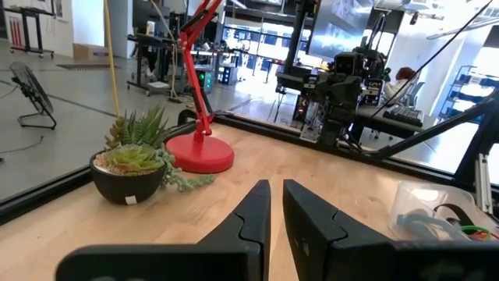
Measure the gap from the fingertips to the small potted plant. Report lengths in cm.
Approx. 28.1 centimeters.
